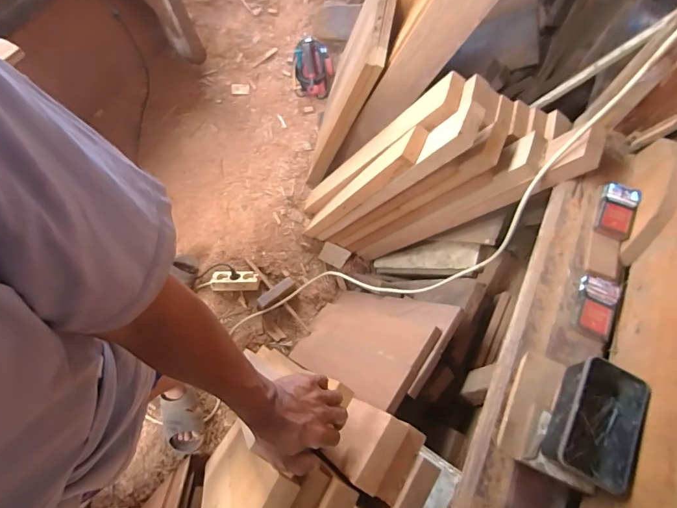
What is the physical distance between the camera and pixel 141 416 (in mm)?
564

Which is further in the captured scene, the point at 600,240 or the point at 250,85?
the point at 250,85

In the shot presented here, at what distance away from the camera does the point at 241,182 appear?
5.009 feet

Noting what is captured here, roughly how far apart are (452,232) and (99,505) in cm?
123.9

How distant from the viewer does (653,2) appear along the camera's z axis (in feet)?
2.900

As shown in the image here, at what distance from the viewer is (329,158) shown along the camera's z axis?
1386 millimetres

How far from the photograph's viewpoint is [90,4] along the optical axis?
1.254 m

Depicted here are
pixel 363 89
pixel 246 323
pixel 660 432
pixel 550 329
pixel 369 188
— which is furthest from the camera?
pixel 246 323

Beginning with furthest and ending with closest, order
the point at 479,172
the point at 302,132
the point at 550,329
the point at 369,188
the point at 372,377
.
the point at 302,132 → the point at 369,188 → the point at 372,377 → the point at 479,172 → the point at 550,329

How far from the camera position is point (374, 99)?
1098 mm

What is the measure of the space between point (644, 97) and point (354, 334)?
0.800m

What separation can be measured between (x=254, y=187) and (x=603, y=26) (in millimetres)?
1186

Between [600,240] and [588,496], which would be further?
[600,240]

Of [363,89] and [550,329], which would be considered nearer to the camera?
[550,329]

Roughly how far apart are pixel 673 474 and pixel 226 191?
1.427m

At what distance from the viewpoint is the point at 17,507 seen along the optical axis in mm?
297

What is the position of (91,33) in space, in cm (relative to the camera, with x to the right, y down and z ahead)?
(-80.3, -71.5, 129.2)

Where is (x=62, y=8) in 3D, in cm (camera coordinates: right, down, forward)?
(-83.7, -74.6, 120.9)

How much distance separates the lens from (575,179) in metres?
0.715

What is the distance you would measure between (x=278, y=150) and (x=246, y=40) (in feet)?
2.044

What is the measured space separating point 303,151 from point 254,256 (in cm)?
48.8

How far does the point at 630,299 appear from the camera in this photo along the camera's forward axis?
0.605 metres

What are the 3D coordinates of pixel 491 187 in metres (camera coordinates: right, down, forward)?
(0.326, -0.142, 0.834)
